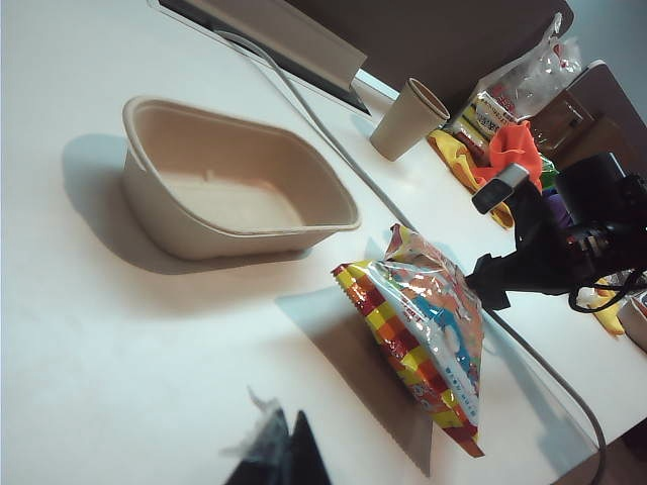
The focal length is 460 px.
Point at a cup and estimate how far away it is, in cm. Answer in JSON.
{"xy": [417, 113], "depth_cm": 63.6}
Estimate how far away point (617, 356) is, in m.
0.793
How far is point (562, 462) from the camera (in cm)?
42.9
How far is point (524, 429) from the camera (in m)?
0.422
